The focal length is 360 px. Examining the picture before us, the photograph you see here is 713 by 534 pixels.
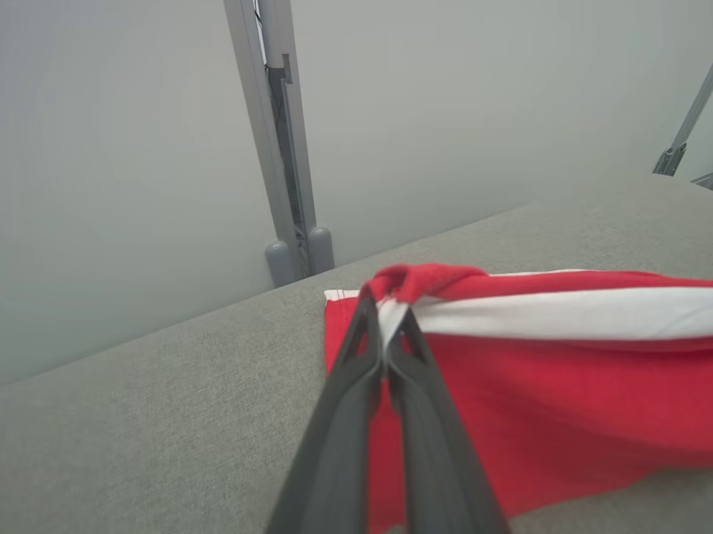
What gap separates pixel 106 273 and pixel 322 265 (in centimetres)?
32.4

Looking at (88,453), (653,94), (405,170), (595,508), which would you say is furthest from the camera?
(653,94)

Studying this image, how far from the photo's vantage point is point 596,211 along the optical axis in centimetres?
43.6

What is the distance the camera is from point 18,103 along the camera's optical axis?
39.2 cm

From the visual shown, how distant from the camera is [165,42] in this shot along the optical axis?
1.357 ft

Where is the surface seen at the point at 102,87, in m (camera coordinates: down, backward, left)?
(-0.194, -0.413, 0.273)

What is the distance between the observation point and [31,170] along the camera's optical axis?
42.9 centimetres

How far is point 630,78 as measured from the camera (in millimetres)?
711

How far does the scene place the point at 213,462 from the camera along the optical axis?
0.22 metres

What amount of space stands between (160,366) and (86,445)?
0.221 ft

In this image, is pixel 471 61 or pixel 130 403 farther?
pixel 471 61

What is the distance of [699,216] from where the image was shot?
42.6 cm

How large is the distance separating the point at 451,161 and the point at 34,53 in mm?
577

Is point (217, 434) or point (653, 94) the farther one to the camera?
point (653, 94)

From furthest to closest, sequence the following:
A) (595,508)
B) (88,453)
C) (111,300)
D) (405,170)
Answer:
(405,170), (111,300), (88,453), (595,508)

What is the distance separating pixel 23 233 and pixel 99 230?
0.08 m

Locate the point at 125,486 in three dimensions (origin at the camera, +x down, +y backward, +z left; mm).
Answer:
(128, -212, 134)

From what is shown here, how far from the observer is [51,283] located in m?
0.51

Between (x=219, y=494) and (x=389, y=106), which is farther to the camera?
(x=389, y=106)

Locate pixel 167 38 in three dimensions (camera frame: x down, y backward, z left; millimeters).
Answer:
(-248, -412, 204)

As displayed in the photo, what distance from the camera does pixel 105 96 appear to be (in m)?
0.42

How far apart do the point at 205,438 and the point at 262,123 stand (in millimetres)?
408

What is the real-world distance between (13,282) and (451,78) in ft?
2.23
